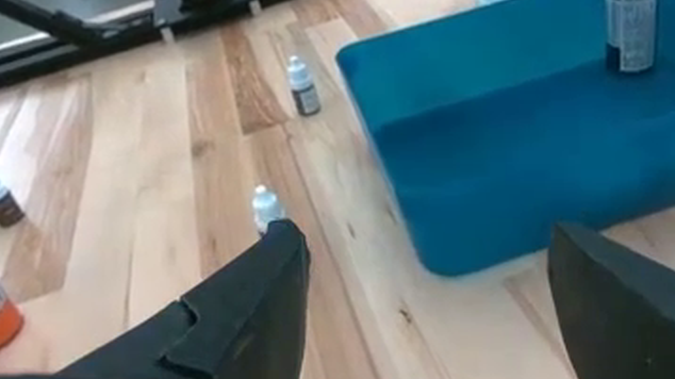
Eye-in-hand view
**Operator question: is the blue plastic tray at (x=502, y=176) on the right of the gripper? (Y/N)**
Y

**Moving forward 3 in along where it's aimed, does the hand stay short of the blue plastic tray? (Y/N)**
Y

**Hey, is the small white-capped food-colouring bottle at (x=304, y=91) within 8.1 in of your fingertips right now? (Y/N)**
N

